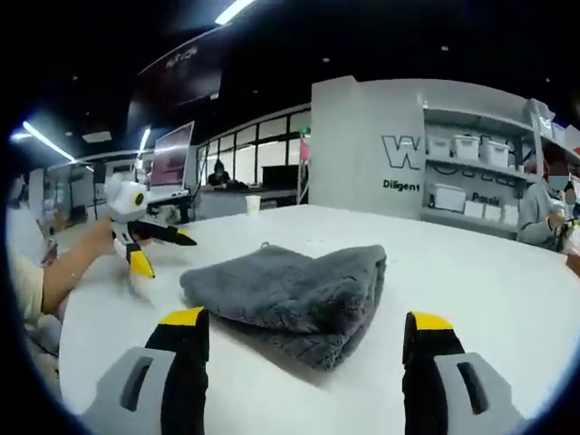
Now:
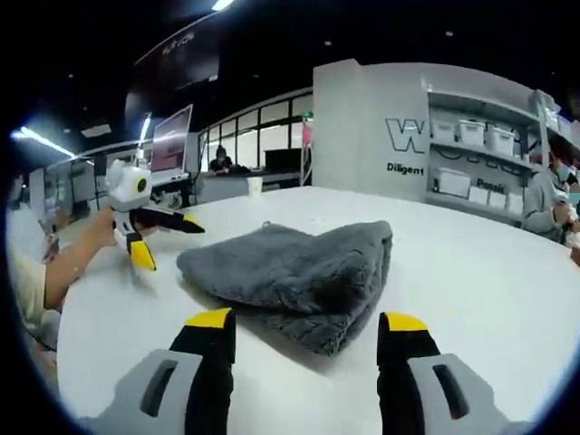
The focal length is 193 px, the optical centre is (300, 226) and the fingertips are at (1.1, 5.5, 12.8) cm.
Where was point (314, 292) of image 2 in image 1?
[312, 315]
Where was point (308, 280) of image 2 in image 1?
[306, 304]
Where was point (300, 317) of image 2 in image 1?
[299, 337]
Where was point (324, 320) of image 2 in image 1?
[321, 339]
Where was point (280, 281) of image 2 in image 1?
[282, 304]
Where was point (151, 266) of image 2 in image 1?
[150, 274]
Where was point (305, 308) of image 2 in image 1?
[304, 329]
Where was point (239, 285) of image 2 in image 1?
[242, 307]
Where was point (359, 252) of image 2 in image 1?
[353, 278]
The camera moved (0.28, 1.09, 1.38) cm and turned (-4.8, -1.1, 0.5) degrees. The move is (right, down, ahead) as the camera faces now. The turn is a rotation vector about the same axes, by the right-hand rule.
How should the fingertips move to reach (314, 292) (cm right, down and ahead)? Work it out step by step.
Match in image 1: (312, 315)
Lens distortion: small
Corrected for the turn = (312, 315) rotated by (4.8, 1.1, -0.5) degrees = (316, 296)
Shift in y = 296 - 292 = 4 px, too small to triangulate
Depth by eye ≈ 14.1 cm
Right of the camera ≈ 1.0 cm
Down from the camera ≈ 5.0 cm
From the fingertips = (right, down, depth) - fingertips = (1.0, 5.0, 14.1) - (1.1, 5.5, 12.8) = (-0.1, -0.5, 1.3) cm
Between the fingers? maybe
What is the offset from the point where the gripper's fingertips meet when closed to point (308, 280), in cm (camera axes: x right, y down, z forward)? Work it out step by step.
Match in image 1: (306, 304)
Lens distortion: small
Corrected for the turn = (306, 304) rotated by (4.8, 1.1, -0.5) degrees = (310, 286)
Shift in y = 286 - 280 = 6 px, too small to triangulate
Depth by eye ≈ 14.7 cm
Right of the camera = (x - centre x) · depth / focal length = (308 - 300) · 14.7 / 193 = 0.6 cm
Down from the camera = (y - centre y) · depth / focal length = (280 - 226) · 14.7 / 193 = 4.1 cm
From the fingertips = (right, down, depth) - fingertips = (0.6, 4.1, 14.7) - (1.1, 5.5, 12.8) = (-0.5, -1.4, 1.9) cm
Between the fingers? no
